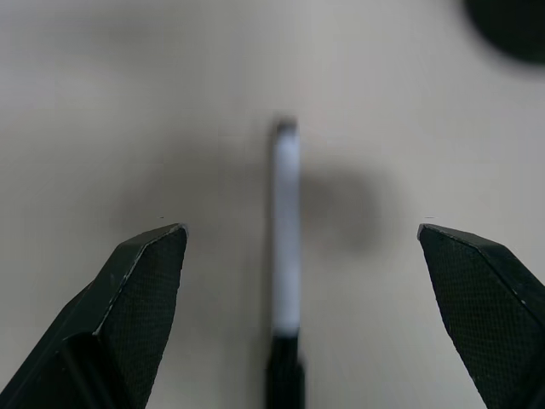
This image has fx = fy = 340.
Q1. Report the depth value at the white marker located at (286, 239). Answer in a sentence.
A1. The camera is separated from the white marker located at (286, 239) by 11.4 cm.

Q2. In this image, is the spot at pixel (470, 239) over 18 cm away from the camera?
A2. No.

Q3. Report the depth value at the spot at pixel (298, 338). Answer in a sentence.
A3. The camera sees the spot at pixel (298, 338) at a depth of 10.9 cm.

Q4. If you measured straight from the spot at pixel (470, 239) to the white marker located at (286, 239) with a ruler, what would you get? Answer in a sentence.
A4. From the spot at pixel (470, 239) to the white marker located at (286, 239) it is 5.5 cm.

